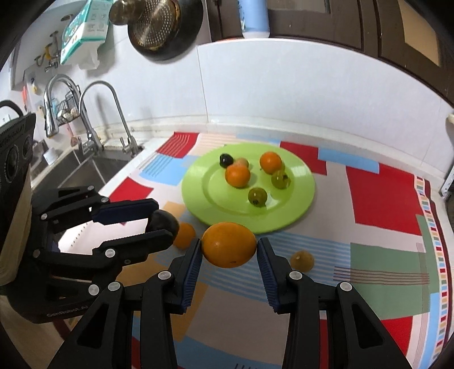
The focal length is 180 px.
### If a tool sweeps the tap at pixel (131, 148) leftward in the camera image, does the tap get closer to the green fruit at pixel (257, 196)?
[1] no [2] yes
1

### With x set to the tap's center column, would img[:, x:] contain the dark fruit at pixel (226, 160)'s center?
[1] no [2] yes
2

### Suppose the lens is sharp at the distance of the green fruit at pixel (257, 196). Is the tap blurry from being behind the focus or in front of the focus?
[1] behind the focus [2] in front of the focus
1

